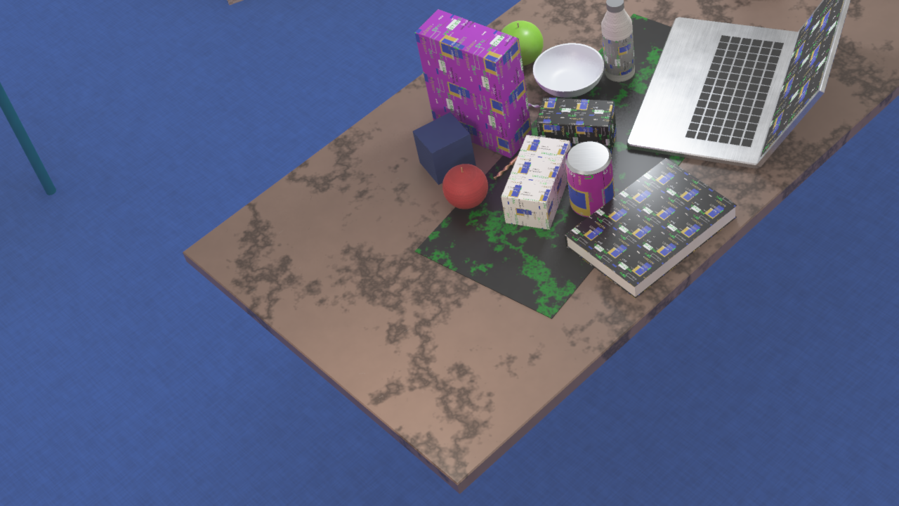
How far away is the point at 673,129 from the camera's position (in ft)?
7.838

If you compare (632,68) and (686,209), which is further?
(632,68)

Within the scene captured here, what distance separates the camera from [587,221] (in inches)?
88.95

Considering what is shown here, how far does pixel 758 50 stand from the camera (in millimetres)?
2483

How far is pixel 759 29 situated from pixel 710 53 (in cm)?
10.6

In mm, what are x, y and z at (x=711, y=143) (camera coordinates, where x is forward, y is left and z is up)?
(2355, -440, 183)

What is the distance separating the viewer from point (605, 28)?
7.958 ft

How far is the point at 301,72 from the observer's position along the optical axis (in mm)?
3949

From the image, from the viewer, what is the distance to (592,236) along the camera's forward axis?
2238 millimetres

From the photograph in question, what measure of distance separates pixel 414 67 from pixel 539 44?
1.395 metres

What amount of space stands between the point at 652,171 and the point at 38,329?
1.800m

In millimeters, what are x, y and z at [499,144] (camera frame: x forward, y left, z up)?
(2407, -86, 186)

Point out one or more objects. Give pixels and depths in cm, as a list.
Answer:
- bottle (617, 42): 243.3 cm
- book (650, 227): 223.2 cm

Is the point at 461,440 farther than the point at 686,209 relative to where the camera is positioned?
No

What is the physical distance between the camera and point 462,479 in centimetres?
201.7

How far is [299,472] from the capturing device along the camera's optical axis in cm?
307.7

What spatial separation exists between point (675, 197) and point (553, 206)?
197mm

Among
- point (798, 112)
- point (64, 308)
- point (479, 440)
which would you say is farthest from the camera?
point (64, 308)
